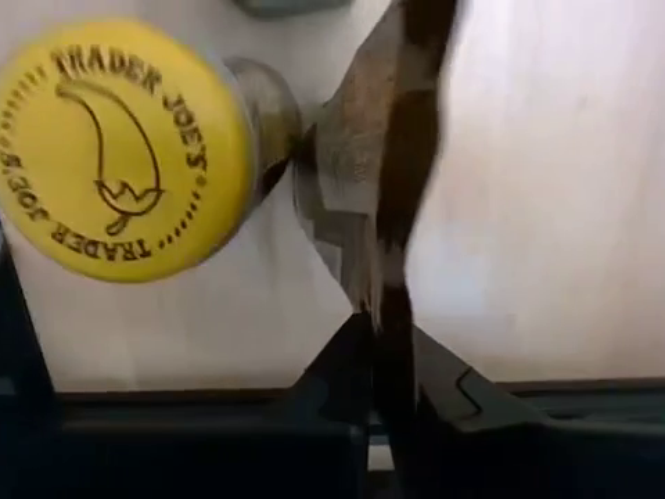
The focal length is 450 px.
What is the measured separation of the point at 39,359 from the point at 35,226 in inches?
6.97

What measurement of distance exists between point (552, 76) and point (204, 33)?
0.135 metres

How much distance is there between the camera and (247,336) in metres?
0.214

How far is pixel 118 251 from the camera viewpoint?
8.5cm

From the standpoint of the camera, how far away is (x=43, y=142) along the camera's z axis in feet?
0.264

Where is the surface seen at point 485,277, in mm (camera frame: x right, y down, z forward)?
(68, 13, 200)

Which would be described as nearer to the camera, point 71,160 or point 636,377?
point 71,160

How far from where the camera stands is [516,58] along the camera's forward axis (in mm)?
171

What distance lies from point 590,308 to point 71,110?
0.212 m

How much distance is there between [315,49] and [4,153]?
12.1 centimetres

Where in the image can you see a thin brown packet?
(369, 165)

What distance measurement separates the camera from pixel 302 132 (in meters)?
0.176

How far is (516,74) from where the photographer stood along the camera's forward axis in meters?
0.173

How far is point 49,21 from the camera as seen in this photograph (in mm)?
173

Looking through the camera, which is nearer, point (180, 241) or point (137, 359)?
point (180, 241)

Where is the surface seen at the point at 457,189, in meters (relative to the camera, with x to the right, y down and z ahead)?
(0.052, -0.025, 0.188)

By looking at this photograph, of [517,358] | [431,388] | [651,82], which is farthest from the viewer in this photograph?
[517,358]

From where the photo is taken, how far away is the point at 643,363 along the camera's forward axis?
21.1cm
